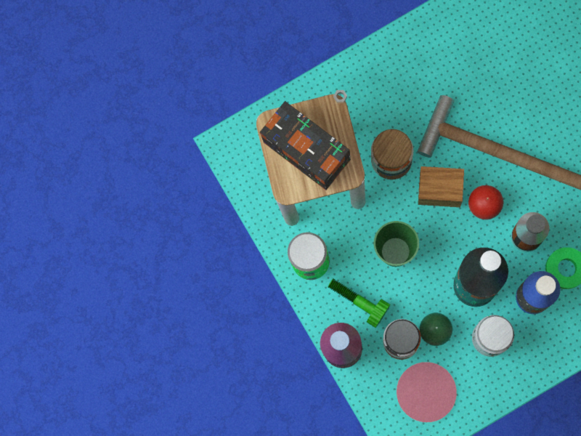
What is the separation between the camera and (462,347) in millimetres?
2150

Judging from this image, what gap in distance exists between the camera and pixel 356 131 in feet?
7.314

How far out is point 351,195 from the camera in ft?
6.901

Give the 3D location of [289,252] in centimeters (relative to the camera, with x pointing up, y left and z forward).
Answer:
(-5.7, 0.2, 207.7)

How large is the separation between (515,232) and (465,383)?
0.272m

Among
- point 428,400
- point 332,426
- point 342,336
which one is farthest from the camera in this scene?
point 332,426

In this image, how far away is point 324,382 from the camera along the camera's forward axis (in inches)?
114.36

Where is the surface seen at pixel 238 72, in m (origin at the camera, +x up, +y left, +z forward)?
(0.356, 0.127, 3.050)

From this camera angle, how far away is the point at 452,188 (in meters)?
2.141

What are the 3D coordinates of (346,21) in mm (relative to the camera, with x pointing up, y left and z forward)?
(480, -136, 3054)

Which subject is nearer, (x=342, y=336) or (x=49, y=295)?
(x=342, y=336)

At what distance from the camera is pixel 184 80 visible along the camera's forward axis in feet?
10.026

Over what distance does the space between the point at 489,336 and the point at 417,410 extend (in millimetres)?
192

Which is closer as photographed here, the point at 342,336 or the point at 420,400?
the point at 342,336

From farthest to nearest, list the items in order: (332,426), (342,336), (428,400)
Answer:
1. (332,426)
2. (428,400)
3. (342,336)

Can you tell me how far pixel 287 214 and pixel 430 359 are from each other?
1.158 feet

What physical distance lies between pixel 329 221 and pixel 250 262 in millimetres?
786

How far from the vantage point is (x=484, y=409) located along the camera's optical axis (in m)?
2.129

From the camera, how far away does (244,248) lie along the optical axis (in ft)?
9.754

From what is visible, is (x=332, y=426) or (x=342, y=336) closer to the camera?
(x=342, y=336)

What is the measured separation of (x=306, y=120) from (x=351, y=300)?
0.363 meters

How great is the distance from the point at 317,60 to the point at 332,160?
114.5 cm

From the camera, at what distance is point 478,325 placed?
2073 mm
